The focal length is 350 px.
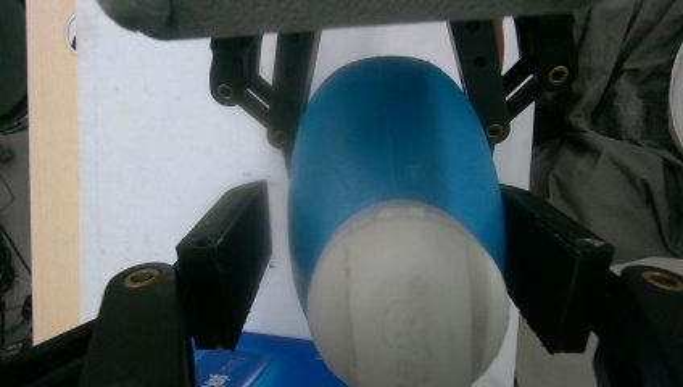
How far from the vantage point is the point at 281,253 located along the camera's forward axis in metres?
0.380

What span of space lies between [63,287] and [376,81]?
521 millimetres

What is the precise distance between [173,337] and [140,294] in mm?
18

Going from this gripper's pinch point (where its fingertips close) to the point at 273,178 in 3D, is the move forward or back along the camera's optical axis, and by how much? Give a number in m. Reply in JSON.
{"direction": "forward", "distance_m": 0.262}

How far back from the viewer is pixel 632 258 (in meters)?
0.421

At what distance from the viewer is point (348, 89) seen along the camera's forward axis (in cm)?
8.9

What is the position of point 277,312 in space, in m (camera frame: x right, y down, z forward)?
(-0.070, 0.129, 0.382)

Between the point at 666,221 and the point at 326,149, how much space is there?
0.483 metres

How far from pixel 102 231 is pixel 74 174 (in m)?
0.080

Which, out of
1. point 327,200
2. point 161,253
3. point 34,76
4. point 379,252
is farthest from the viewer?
point 34,76

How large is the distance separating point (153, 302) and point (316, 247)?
3.7 centimetres

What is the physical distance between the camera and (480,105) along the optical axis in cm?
8.6

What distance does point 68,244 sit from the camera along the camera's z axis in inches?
16.99

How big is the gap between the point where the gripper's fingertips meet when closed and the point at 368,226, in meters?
0.062

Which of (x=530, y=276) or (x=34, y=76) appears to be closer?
(x=530, y=276)

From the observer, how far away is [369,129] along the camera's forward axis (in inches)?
3.23

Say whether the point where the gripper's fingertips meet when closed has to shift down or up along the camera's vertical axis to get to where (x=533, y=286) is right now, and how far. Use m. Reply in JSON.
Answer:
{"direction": "down", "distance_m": 0.018}

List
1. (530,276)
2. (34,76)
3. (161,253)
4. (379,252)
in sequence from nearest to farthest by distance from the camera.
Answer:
(379,252), (530,276), (161,253), (34,76)

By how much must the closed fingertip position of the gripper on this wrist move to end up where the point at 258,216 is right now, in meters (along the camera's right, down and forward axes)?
(-0.037, 0.000, 0.000)

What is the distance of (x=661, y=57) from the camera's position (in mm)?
391

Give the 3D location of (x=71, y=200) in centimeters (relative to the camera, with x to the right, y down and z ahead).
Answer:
(-33.3, 0.9, 42.7)

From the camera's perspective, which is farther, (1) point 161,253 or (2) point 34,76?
(2) point 34,76

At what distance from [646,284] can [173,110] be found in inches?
16.54

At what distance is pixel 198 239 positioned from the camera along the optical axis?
0.289 ft

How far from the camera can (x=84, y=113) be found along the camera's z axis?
408 mm

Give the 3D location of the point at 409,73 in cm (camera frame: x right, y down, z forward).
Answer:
(1.7, -3.1, 9.0)

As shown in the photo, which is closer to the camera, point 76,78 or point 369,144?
point 369,144
